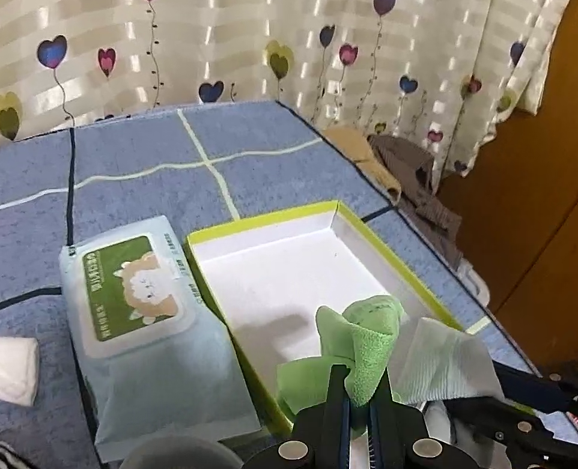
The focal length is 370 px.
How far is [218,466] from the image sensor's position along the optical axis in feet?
0.47

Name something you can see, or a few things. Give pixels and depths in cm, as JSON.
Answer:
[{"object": "green cloth", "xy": [363, 348], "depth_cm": 10.3}, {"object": "glove", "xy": [441, 360], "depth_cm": 17.2}]

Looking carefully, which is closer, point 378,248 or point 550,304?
point 378,248

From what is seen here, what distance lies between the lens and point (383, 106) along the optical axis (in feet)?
2.83

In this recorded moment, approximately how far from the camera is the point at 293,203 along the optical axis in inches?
15.39

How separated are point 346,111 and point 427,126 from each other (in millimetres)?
232

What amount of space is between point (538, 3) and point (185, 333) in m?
0.96

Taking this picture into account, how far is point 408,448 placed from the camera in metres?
0.07

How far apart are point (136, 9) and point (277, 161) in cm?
36.8

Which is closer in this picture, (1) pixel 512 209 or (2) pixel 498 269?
(1) pixel 512 209

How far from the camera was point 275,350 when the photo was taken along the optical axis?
258 mm

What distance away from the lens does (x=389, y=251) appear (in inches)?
12.23

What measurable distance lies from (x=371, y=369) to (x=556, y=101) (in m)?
0.97

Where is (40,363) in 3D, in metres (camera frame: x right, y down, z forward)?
(-0.187, 0.084, 0.214)

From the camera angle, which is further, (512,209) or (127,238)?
(512,209)

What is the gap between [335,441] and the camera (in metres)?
0.07

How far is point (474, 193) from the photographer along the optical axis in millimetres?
995

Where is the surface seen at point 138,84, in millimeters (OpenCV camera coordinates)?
(-268, -263, 569)
